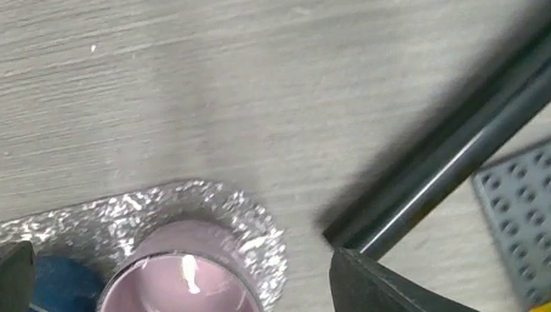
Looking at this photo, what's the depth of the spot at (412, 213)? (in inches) ~12.6 in.
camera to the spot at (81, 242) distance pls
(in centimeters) ~33.8 cm.
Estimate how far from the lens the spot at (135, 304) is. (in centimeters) ~31.8 cm.
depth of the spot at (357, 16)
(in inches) ~13.3 in.
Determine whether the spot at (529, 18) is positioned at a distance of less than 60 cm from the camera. Yes.
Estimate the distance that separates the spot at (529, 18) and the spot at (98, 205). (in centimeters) ~28.9 cm.
